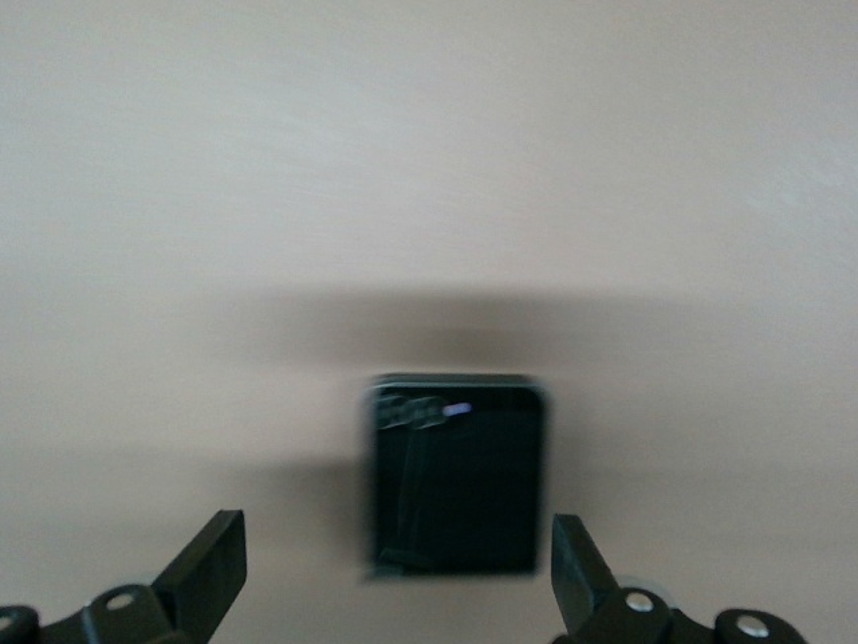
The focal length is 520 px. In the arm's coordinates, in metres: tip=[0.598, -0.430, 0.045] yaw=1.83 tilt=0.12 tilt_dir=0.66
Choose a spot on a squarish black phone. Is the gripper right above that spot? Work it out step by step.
Squarish black phone: pixel (459, 472)
Where the gripper would land: (401, 484)
Offset right in the image: about 0.021 m
Offset up in the image: about 0.004 m
Image right, in the arm's axes = (cos(yaw), sin(yaw)) = (cos(1.83), sin(1.83)) = (-0.256, 0.967)
Image up, in the arm's axes = (-sin(yaw), cos(yaw)) = (-0.967, -0.256)
Move = offset right * image right + offset up * image up = 0.021 * (-0.256, 0.967) + 0.004 * (-0.967, -0.256) = (-0.009, 0.019) m
Target = tip + move = (0.598, -0.430) + (-0.009, 0.019) = (0.589, -0.411) m
Length of the move = sqrt((-0.009)^2 + 0.019^2) = 0.021 m
Lined up (within 0.02 m)? 0.021 >= 0.02, so no
